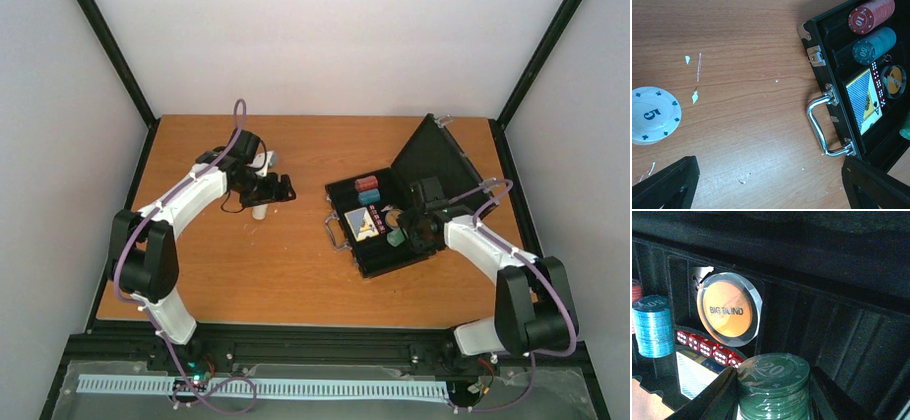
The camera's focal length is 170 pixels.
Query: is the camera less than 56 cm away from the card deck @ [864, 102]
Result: yes
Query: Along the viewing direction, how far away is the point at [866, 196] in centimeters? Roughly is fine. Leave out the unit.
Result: 8
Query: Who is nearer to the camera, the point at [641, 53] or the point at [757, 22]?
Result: point at [641, 53]
